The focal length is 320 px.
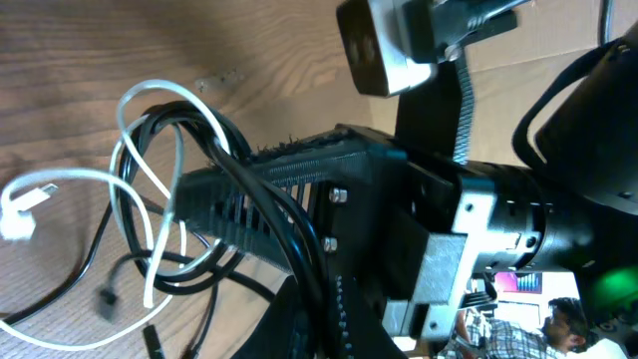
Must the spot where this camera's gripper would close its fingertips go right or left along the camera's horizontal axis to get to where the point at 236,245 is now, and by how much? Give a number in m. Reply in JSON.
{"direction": "left", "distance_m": 0.032}

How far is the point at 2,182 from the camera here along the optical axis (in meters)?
0.208

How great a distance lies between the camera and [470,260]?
109mm

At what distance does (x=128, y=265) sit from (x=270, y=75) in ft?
1.028

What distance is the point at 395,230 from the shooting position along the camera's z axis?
0.395 feet

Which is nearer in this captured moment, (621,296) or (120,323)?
(621,296)

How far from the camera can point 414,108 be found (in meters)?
0.144

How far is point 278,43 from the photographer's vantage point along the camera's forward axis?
19.49 inches

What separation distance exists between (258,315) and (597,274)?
364mm

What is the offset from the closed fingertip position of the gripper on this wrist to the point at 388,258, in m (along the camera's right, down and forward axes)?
(0.026, -0.004, 0.028)

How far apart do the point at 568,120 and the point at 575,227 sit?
50 millimetres

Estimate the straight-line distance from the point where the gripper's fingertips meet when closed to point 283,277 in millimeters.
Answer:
395

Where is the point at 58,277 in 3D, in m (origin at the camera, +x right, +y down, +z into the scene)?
(-0.190, 0.070, 0.231)

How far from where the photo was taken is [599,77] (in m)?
0.128

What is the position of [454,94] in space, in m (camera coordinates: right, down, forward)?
(0.050, -0.032, 0.122)

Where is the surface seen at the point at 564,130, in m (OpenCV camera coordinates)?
(0.106, -0.022, 0.140)

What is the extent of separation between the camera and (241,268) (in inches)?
15.65

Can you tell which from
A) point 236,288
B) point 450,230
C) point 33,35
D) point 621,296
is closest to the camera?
point 450,230

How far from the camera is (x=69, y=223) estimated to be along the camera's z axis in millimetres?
239

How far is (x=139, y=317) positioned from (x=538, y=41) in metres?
0.809

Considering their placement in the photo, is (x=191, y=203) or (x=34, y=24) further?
(x=34, y=24)

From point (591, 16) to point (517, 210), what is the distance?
2.297 feet

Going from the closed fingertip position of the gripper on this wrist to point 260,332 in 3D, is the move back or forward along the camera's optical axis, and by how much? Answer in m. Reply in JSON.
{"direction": "back", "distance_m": 0.033}

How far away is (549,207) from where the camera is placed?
14.4 cm

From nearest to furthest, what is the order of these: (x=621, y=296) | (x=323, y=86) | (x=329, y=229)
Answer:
1. (x=329, y=229)
2. (x=621, y=296)
3. (x=323, y=86)

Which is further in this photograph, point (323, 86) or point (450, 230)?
point (323, 86)

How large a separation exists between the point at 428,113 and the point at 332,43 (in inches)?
23.05
